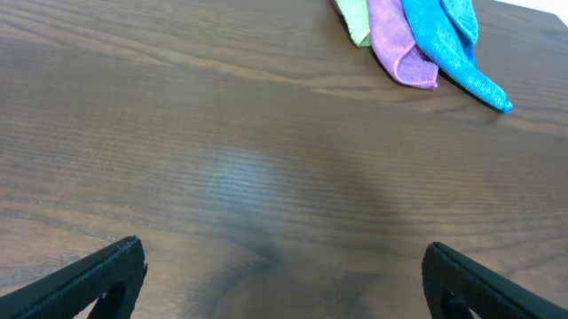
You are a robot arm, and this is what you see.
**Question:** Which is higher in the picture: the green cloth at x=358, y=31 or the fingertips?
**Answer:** the green cloth at x=358, y=31

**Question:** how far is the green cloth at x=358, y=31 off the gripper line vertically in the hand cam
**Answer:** up 6.7 centimeters

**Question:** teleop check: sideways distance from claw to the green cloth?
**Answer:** right 9.1 centimeters

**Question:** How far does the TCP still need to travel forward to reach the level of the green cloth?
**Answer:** approx. 31.2 centimeters

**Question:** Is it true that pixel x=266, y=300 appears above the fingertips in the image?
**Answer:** no

